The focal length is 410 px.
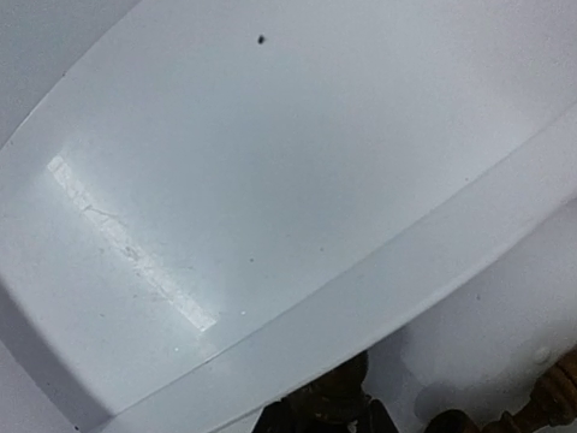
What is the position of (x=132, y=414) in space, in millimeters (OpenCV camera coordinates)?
(-43, 54, 98)

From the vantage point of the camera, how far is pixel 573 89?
74mm

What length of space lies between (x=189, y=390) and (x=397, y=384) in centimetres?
5.0

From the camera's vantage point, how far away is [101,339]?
9.9cm

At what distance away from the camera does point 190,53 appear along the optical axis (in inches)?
3.19

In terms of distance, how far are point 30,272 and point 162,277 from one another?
42 millimetres

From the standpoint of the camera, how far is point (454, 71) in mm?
77

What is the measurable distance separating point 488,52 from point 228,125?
0.058 meters

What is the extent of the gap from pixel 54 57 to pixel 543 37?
115 mm

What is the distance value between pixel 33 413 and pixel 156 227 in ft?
0.249

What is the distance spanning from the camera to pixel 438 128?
80 millimetres

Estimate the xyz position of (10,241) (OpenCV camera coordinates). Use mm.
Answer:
(-77, 7, 95)

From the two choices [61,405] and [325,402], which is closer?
[325,402]

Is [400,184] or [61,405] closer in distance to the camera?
[400,184]

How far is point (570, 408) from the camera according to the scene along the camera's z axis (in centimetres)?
7.8

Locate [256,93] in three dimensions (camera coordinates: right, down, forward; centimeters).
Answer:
(-0.7, -2.5, 8.2)

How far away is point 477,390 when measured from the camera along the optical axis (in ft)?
0.301

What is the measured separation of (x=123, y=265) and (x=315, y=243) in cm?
4.6

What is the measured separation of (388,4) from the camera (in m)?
0.075

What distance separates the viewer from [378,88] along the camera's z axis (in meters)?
0.079

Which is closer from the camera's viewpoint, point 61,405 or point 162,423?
point 162,423
